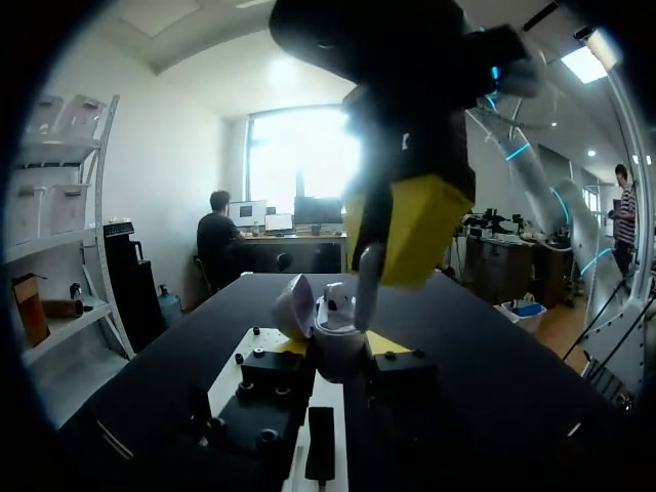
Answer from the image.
Need the farther of the surface at x=242, y=180 and the spot at x=339, y=336 from the camera.
Answer:
The surface at x=242, y=180.
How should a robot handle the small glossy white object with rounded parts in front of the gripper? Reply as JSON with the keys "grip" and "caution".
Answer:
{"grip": "gentle, with light pressure on the sides", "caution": "move slowly so the smooth rounded surface doesn't slip or get scratched"}
Relative to the surface at x=446, y=383, how far back does the surface at x=434, y=303 sit?
Answer:
0.24m.
Out of the surface at x=195, y=148 and the surface at x=164, y=326, which one is the farther away?
Answer:
The surface at x=195, y=148.
How far is the surface at x=218, y=209 from me, looking through this camera?
Answer:
1.99m.
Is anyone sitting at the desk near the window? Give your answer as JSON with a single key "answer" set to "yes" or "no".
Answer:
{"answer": "yes"}
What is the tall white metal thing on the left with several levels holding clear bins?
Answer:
It is a storage shelf.
